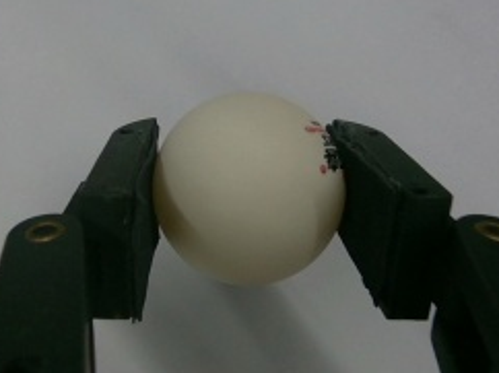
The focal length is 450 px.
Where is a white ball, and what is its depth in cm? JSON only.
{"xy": [248, 184], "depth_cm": 7.4}
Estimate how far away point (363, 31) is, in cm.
17.6
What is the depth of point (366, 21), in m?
0.178
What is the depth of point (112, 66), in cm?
16.1
